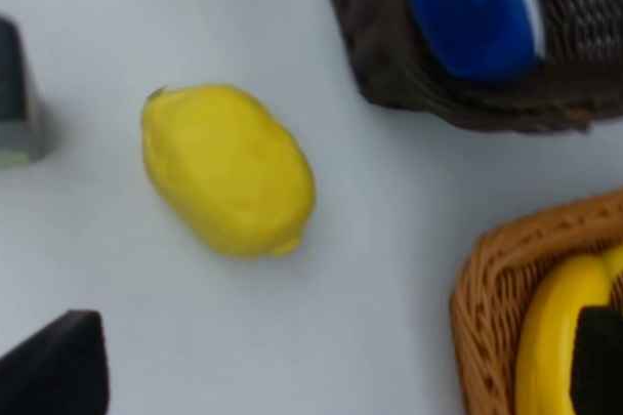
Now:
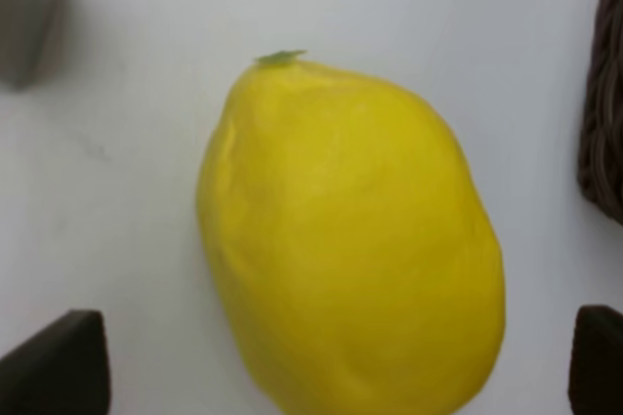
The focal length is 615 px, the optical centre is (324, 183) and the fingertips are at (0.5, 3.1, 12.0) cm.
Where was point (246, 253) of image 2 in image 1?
[173, 179]
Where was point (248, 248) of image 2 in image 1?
[173, 177]
